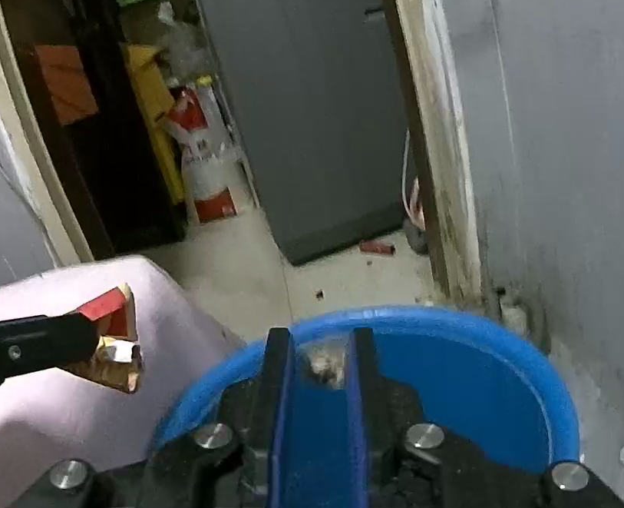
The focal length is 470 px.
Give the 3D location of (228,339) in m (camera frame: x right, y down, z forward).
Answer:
(-0.076, 0.077, 0.419)

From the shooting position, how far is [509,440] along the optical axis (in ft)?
0.996

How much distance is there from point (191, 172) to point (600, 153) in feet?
4.575

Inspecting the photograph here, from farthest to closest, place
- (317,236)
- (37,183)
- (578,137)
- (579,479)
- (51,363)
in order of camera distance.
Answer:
(317,236)
(37,183)
(578,137)
(51,363)
(579,479)

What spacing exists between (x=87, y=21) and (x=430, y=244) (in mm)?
1271

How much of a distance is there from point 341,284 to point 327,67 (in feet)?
1.721

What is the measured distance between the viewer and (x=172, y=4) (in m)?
1.459

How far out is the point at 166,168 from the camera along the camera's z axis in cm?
162.1

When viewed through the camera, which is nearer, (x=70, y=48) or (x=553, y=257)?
(x=553, y=257)

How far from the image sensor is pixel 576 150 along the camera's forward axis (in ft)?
1.910

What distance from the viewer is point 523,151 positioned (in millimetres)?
740

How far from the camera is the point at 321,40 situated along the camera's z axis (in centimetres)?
101.0

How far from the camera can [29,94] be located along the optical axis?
2.272 ft

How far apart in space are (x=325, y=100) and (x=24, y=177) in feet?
2.262

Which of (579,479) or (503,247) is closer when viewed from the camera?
(579,479)

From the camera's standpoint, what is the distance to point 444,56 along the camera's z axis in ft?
2.312

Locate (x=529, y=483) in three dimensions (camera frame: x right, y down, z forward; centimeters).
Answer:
(3.8, 4.1, 6.9)
